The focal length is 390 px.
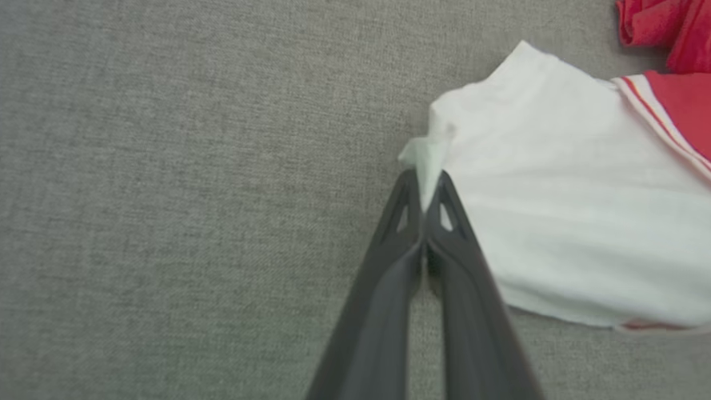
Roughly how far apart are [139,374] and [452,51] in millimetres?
160

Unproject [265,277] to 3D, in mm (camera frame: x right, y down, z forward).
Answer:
(-28, 24, 134)

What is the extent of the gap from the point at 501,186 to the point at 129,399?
0.427 ft

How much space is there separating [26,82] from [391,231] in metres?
0.14

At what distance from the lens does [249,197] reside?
5.44 inches

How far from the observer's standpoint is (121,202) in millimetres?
133

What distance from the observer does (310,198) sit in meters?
0.14

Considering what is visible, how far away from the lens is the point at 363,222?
0.14 meters

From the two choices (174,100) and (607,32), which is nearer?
(174,100)

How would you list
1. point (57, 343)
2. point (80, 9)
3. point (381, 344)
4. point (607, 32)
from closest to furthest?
point (381, 344) → point (57, 343) → point (80, 9) → point (607, 32)

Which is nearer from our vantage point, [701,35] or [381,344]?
[381,344]

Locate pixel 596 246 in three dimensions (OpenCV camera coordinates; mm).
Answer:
(86, 17, 131)

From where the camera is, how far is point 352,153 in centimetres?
14.6

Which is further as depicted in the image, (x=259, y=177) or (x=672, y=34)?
(x=672, y=34)

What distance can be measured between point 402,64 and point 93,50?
0.11 metres

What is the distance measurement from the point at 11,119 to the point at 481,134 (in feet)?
0.51

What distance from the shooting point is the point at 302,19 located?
0.16m

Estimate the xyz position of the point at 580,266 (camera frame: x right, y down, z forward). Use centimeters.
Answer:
(8.0, 2.4, 13.3)

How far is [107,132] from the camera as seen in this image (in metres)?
0.14

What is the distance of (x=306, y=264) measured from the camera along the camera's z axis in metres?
0.14

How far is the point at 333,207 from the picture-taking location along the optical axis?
0.14 metres

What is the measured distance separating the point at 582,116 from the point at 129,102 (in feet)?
0.56

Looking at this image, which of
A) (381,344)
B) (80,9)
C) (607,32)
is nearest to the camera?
(381,344)
